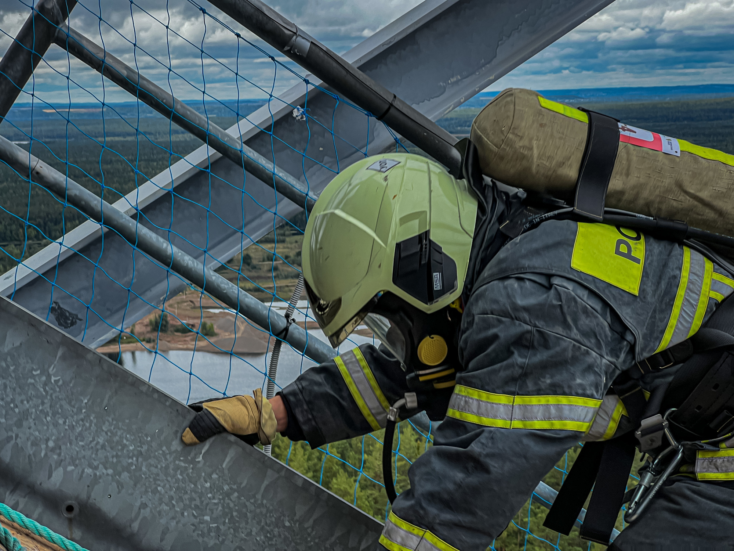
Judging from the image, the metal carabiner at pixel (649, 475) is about 0.18 m long.
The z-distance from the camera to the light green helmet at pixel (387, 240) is 1.30 m.
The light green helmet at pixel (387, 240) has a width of 0.25 m.
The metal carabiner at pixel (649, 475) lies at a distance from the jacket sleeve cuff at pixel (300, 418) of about 0.59 m.
